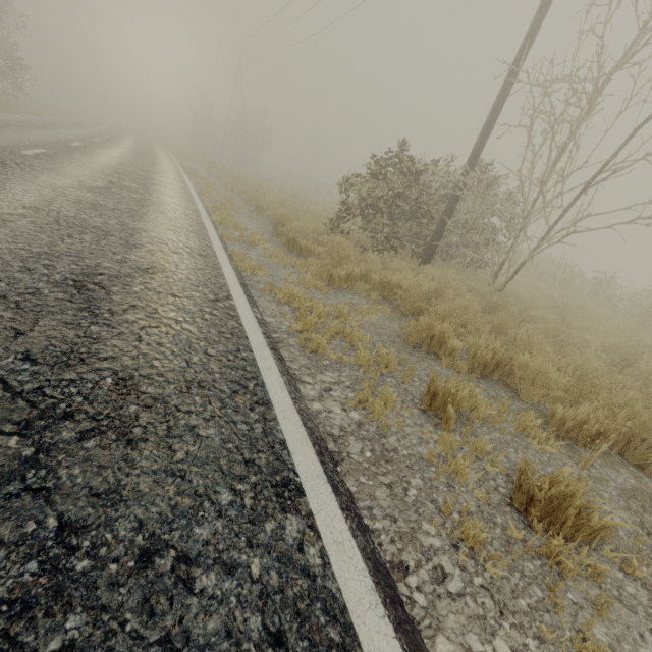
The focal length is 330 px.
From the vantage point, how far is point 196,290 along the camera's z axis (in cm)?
352

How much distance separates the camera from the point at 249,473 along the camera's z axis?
1688 millimetres

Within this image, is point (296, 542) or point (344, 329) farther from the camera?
point (344, 329)

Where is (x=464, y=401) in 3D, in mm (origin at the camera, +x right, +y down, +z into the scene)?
(1346, 740, 3178)

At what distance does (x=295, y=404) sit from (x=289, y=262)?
167 inches

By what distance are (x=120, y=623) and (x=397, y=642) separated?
0.99 meters

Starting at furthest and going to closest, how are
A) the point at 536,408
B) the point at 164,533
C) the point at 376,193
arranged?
1. the point at 376,193
2. the point at 536,408
3. the point at 164,533

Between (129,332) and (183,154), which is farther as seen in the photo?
(183,154)

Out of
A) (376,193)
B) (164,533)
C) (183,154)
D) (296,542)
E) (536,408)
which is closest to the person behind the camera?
(164,533)

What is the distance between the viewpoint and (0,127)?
392 inches

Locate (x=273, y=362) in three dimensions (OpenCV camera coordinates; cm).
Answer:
(-45, 31, 277)

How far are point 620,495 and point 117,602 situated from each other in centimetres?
363

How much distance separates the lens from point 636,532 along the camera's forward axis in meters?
2.40

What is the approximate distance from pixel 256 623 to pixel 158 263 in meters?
3.68

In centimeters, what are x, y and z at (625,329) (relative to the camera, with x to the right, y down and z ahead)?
(849, 10, 926)

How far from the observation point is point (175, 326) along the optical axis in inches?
107

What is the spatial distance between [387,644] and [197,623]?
706 millimetres

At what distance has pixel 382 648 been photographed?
3.97 ft

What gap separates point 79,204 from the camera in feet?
16.3

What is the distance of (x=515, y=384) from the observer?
416cm

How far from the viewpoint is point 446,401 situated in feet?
9.90

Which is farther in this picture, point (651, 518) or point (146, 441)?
point (651, 518)
